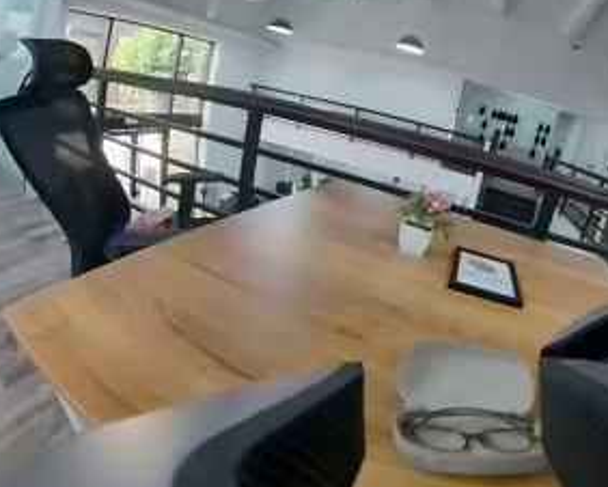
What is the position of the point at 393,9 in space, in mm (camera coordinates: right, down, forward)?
(1285, -4249, 4950)

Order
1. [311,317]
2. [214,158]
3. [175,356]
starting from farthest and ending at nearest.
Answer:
[214,158] > [311,317] > [175,356]

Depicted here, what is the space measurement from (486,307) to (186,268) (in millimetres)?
499

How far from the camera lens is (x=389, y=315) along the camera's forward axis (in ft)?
1.571

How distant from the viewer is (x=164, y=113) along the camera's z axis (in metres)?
6.673

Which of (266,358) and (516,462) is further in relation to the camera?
(266,358)

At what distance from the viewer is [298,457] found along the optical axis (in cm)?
7.5

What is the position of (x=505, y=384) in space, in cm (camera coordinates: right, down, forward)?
(21.3, 17.1, 31.0)

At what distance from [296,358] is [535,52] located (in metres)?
6.105

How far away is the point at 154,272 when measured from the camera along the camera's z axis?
0.522 metres

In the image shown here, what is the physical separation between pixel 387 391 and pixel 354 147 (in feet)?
21.344

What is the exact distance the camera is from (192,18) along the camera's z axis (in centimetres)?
547.7

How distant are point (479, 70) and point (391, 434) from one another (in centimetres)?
600.5

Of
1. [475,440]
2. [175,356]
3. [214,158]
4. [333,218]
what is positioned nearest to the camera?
[475,440]

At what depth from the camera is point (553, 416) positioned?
69 mm

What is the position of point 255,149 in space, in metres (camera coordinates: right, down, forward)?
(-0.226, -0.405, 1.484)

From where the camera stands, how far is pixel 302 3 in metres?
5.766

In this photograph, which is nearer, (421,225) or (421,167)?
(421,225)

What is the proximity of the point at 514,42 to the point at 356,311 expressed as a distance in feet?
19.617

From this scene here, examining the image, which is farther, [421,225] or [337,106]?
[337,106]

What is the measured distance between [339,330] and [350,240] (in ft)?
0.977

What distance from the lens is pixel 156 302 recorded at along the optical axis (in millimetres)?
460

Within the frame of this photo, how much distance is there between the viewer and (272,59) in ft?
21.434
